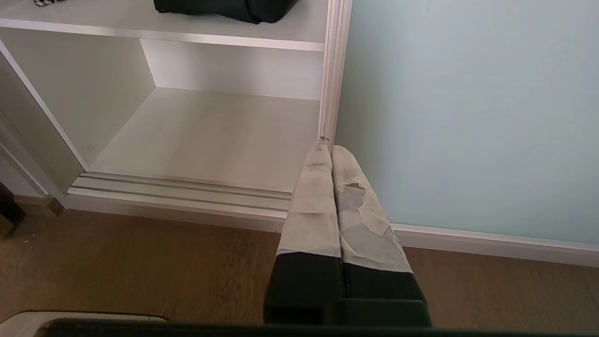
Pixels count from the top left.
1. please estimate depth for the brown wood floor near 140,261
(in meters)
0.812
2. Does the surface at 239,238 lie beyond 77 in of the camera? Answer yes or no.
no
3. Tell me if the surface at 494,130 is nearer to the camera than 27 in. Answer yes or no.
yes
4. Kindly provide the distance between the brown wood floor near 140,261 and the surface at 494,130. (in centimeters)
88.6
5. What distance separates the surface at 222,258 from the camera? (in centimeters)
82.4
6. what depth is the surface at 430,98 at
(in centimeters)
51.5
